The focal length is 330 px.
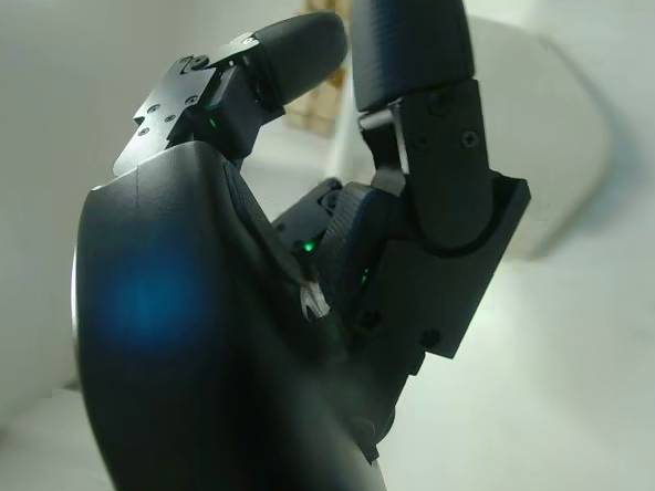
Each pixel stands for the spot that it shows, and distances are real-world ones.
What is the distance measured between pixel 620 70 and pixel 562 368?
0.591ft

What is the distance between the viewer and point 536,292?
9.22 inches

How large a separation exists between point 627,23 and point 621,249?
0.13 metres

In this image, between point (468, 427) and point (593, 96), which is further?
point (468, 427)

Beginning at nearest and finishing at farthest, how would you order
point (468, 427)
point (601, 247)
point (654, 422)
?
point (654, 422) < point (601, 247) < point (468, 427)

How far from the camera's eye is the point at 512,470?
0.750 ft

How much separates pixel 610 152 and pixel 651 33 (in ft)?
0.21

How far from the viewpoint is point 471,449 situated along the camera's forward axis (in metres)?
0.28

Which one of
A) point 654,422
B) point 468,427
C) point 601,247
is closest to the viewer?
point 654,422

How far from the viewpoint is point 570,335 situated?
0.652ft

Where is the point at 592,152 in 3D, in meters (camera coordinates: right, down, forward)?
(0.153, -0.054, 0.186)

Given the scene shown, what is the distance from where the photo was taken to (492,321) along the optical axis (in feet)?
0.92

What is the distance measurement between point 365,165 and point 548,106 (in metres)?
0.12

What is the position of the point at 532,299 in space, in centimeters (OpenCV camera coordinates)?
(14.6, 3.8, 23.6)

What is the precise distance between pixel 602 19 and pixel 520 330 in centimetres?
21.6

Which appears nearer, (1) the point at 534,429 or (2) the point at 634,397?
(2) the point at 634,397

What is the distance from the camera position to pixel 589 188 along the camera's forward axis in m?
0.19

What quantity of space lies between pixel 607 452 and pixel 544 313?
8.2cm

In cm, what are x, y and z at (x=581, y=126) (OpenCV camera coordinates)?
(15.1, -7.1, 19.1)

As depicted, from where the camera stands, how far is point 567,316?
0.668 feet

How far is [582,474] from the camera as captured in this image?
177 mm

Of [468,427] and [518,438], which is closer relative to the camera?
[518,438]

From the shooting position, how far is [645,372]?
15.2 centimetres
